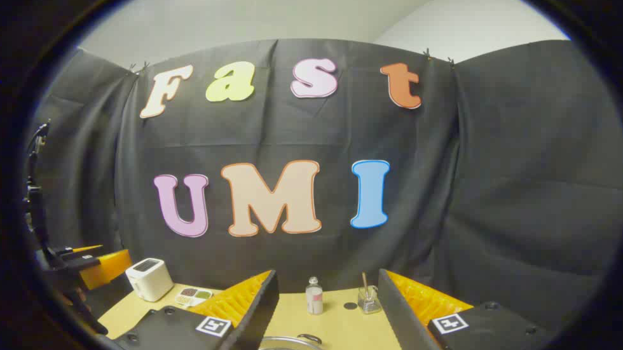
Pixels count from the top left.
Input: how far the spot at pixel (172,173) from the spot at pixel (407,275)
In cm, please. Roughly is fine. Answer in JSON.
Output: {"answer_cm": 120}
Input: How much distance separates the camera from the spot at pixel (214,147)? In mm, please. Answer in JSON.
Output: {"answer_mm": 719}
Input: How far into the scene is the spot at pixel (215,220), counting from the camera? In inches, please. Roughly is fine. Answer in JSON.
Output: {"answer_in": 28}
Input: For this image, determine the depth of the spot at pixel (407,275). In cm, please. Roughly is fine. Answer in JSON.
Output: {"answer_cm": 83}
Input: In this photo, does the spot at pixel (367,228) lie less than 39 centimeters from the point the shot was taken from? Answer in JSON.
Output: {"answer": false}
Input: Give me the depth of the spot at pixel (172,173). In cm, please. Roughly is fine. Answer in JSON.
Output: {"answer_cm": 67}
